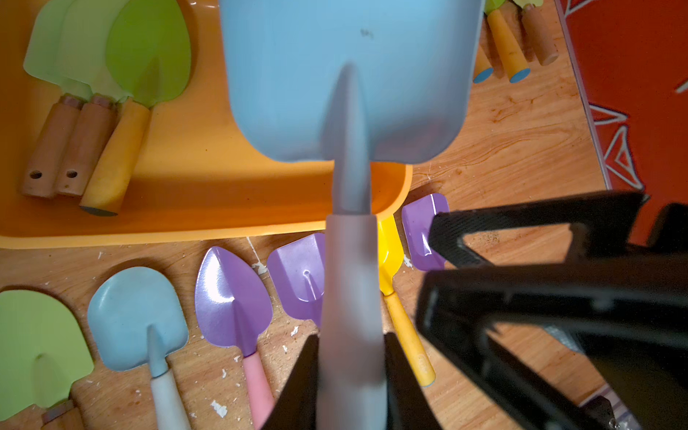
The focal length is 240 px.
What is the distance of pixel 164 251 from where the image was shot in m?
0.257

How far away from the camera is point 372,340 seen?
0.236 feet

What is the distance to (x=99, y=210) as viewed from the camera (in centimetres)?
21.5

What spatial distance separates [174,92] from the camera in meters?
0.249

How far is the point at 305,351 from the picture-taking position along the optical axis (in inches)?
3.32

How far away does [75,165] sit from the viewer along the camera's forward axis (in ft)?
0.703

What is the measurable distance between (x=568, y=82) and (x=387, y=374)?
537mm

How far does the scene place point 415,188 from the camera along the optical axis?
32.1cm

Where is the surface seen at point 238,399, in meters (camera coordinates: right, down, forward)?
(-0.113, 0.185, 0.271)

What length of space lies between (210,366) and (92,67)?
0.964 feet

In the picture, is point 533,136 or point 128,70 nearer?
point 128,70

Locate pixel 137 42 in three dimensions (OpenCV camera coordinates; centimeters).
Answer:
(-19.9, -15.6, 23.6)

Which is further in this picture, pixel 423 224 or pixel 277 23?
pixel 423 224

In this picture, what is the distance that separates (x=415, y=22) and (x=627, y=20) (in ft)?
1.942

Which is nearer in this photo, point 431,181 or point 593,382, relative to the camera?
point 431,181

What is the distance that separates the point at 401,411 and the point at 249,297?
0.237m

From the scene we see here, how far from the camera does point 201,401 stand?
0.264 metres

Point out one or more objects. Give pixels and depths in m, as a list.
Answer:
- blue shovel (348, 78): 0.072 m
